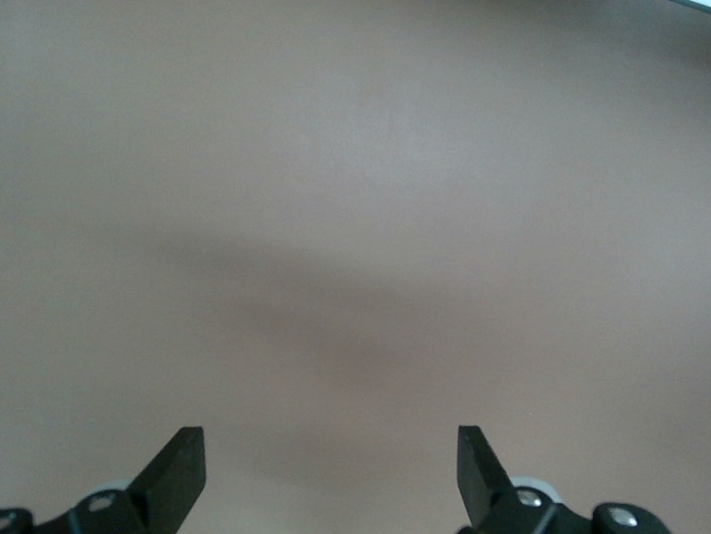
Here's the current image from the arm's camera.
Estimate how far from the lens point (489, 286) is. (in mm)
548 millimeters
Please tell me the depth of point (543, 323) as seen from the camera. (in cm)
55.8 centimeters
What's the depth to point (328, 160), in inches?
20.4 inches
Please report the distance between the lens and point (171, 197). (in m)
0.521 meters
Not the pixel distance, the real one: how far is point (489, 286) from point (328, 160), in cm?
25.5 centimeters
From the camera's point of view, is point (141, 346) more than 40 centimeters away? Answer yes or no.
yes
